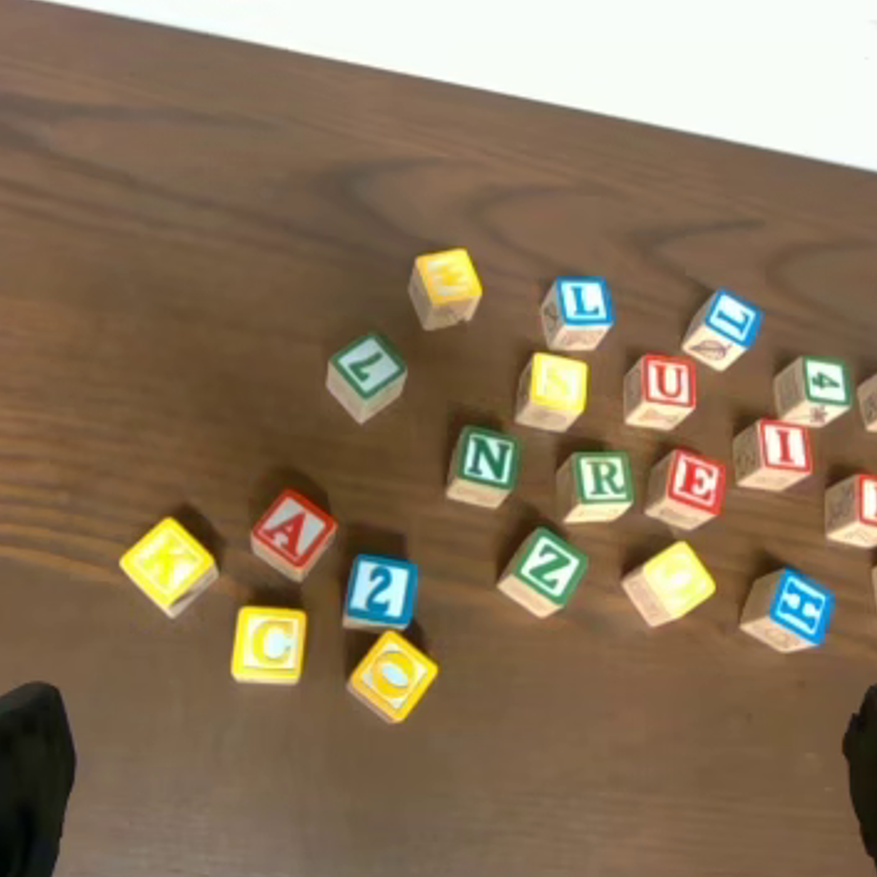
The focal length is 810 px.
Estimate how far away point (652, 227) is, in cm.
52.1
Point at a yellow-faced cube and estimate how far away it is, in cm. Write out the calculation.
Location: (669, 585)
Opposite edges: (637, 606), (702, 563)
Size in pixels = sqrt((702 - 637)^2 + (606 - 563)^2) = 78 px
Real size: about 3.9 cm
Depth = focal length * real size / size in pixels = 810 * 3.9 / 78 = 40.5 cm
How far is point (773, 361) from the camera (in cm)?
50.2
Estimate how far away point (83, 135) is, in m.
0.466
